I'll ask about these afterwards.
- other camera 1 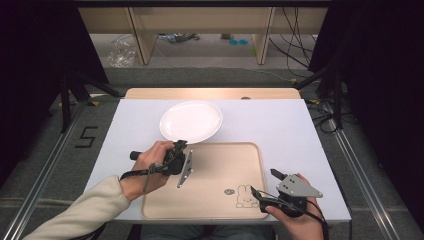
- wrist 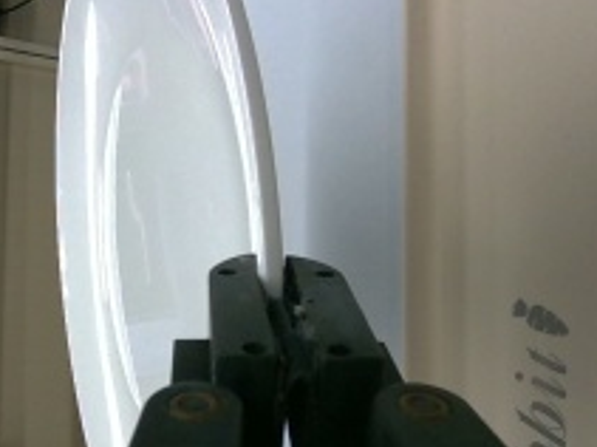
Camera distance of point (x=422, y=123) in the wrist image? That's 0.254 m.
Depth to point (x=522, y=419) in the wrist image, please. That's 0.214 m.
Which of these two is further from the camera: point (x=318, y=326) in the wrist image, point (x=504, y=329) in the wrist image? Point (x=504, y=329) in the wrist image, by depth.
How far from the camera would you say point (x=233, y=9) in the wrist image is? Roughly 0.112 m from the viewpoint.
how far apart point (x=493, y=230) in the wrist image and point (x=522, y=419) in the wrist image About 0.066 m.
